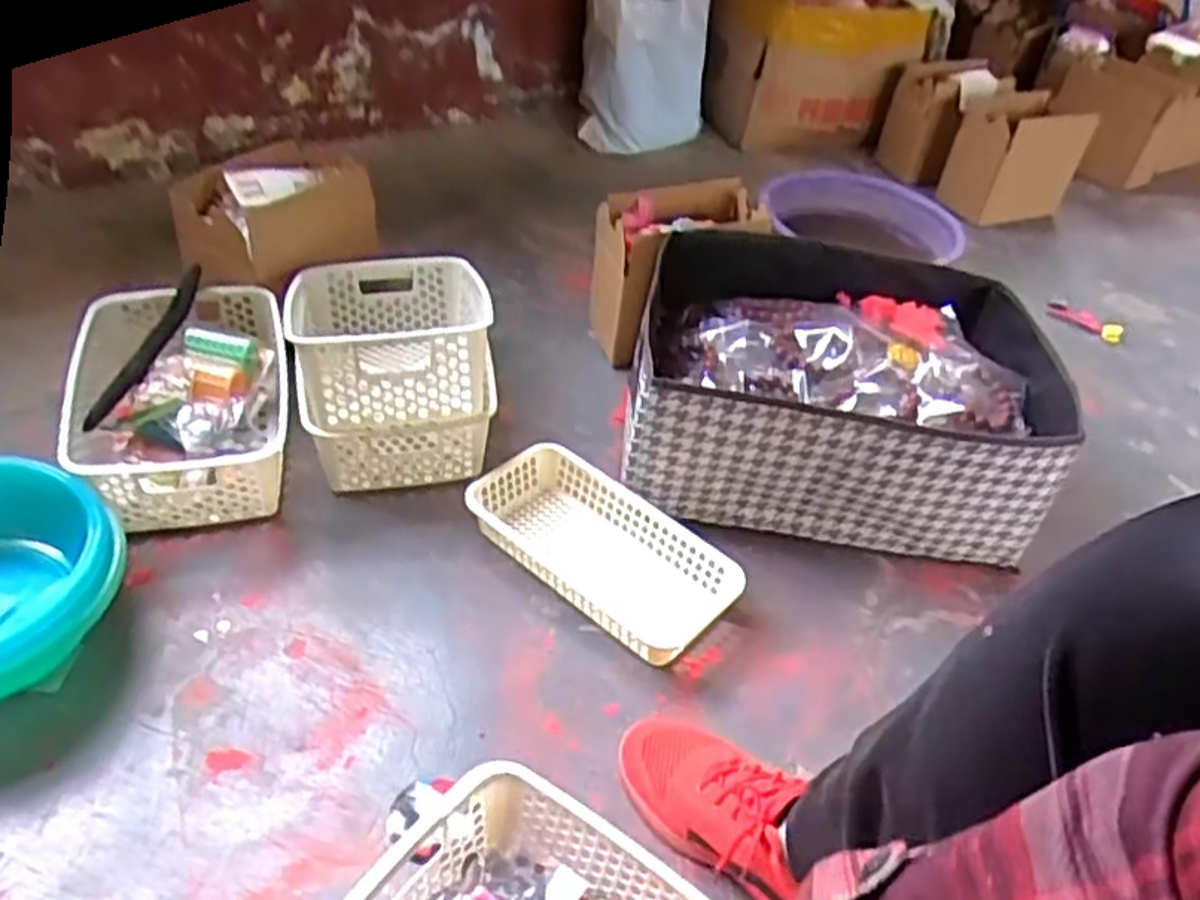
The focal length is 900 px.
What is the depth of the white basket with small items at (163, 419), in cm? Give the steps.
Opposite edges: (168, 287), (168, 530)
Real span ≈ 25.4 cm
Apparent span = 530 − 287 = 243 px
Distance from the camera = focal length × real span / apparent span = 900 × 25.4 / 243 = 94.1 cm
